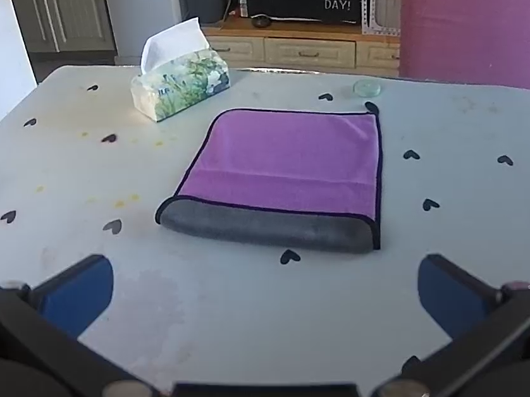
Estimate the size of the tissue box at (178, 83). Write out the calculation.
Actual span ≈ 18.8 cm
Opposite edges: (134, 105), (224, 61)
Apparent span = √((224 - 134)² + (105 - 61)²) = 100 px
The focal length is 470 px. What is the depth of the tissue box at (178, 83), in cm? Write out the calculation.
Distance from the camera = focal length · actual span / apparent span = 470 · 18.8 / 100 = 88.4 cm
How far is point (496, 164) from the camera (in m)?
0.677
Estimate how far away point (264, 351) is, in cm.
46.1
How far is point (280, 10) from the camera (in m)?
2.404
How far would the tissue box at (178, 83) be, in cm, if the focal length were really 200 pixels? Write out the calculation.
Distance from the camera = focal length · actual span / apparent span = 200 · 18.8 / 100 = 37.6 cm
